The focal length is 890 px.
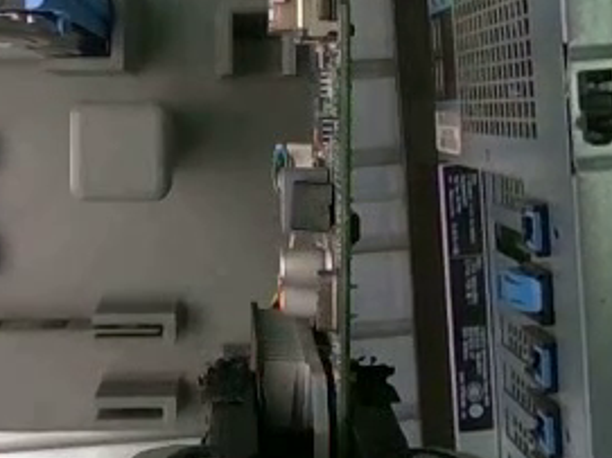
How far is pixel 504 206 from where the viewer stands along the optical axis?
370mm

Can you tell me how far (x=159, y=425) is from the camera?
389 millimetres

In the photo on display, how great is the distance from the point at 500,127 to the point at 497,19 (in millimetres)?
36

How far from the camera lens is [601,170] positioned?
0.794 feet

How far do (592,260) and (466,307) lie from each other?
0.526 ft

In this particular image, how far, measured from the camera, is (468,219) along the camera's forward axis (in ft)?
1.30

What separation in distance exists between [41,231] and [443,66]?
190mm

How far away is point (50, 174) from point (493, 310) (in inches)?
8.09

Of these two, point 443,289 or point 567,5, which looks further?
point 443,289

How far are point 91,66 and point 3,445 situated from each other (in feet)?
0.61

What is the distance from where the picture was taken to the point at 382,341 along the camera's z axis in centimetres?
41.9

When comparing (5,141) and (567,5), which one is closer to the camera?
(567,5)

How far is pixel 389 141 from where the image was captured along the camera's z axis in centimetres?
40.6

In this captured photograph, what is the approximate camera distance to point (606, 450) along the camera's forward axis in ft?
0.83

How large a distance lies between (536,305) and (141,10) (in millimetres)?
216

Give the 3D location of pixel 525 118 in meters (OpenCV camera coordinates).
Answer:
(0.067, -0.034, 0.276)

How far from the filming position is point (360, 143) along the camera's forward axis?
1.333ft

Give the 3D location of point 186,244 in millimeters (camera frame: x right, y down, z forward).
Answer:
(-54, 7, 401)

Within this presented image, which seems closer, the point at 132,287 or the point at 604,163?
the point at 604,163

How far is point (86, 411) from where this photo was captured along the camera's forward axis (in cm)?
40.4

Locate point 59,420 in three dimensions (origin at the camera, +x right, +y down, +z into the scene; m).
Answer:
(-0.111, 0.086, 0.405)
